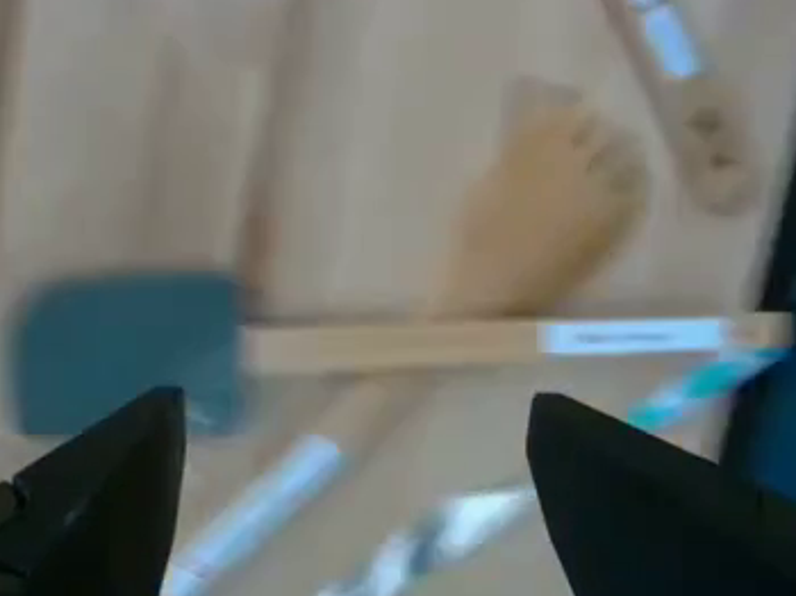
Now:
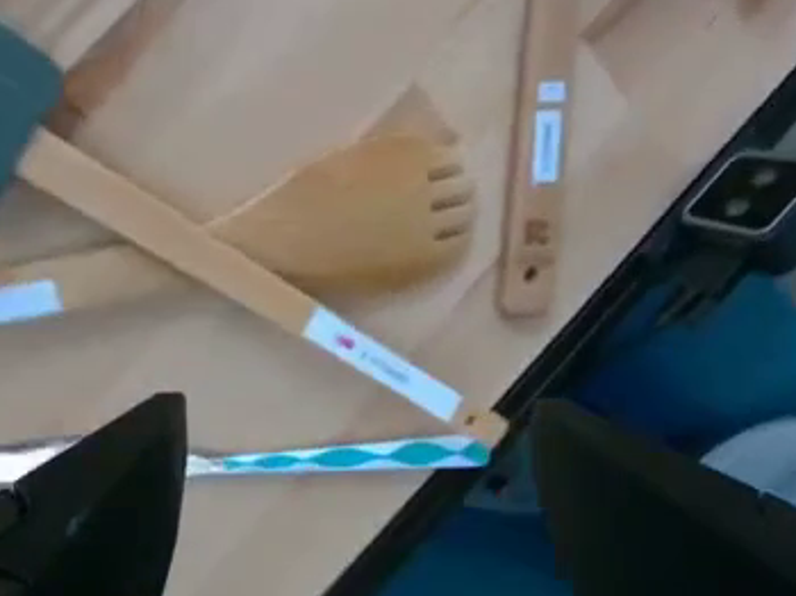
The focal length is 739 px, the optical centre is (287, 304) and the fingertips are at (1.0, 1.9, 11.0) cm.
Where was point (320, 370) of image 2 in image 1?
[581, 369]
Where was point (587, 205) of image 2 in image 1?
[741, 60]
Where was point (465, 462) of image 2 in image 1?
[762, 363]
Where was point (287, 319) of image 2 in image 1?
[529, 350]
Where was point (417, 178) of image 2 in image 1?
[565, 153]
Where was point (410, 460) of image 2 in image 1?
[709, 389]
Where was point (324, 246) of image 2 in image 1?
[522, 265]
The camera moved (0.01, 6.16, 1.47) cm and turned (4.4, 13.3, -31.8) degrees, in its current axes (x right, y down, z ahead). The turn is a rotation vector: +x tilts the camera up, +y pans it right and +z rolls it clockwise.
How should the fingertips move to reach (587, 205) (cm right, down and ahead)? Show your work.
Match in image 1: (741, 60)
Lens distortion: small
With the camera's turn undone = (741, 60) rotated by (-4.4, -13.3, 31.8) degrees = (571, 340)
Disparity in y = 340 - 205 = 135 px
Pixels from centre = 340 - 304 = 36 px
Depth = (focal length * move down - pixels from centre * move ahead) / disparity = (739 * 6.16 - 36 * 1.47) / 135 = (4552.24 - 52.92) / 135 = 4499.32 / 135 = 33.3 cm
Right of the camera = (x - centre x) * depth / focal length = (587 - 287) * 33.3 / 739 = 13.5 cm
Down from the camera = (y - centre y) * depth / focal length = (205 - 304) * 33.3 / 739 = -4.5 cm
From the fingertips = (right, down, depth) - fingertips = (13.5, -4.5, 33.3) - (1.0, 1.9, 11.0) = (12.5, -6.4, 22.3) cm
Would closing now pinch that exact spot? no
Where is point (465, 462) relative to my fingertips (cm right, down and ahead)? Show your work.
Match in image 1: (762, 363)
Lens distortion: small
With the camera's turn undone = (762, 363) rotated by (-4.4, -13.3, 31.8) degrees = (457, 588)
Disparity in y = 588 - 462 = 126 px
Pixels from centre = 588 - 304 = 284 px
Depth = (focal length * move down - pixels from centre * move ahead) / disparity = (739 * 6.16 - 284 * 1.47) / 126 = (4552.24 - 417.48) / 126 = 4134.76 / 126 = 32.8 cm
Right of the camera = (x - centre x) * depth / focal length = (465 - 287) * 32.8 / 739 = 7.9 cm
Down from the camera = (y - centre y) * depth / focal length = (462 - 304) * 32.8 / 739 = 7.0 cm
From the fingertips = (right, down, depth) - fingertips = (7.9, 7.0, 32.8) - (1.0, 1.9, 11.0) = (6.9, 5.1, 21.8) cm
Would closing now pinch that exact spot? no
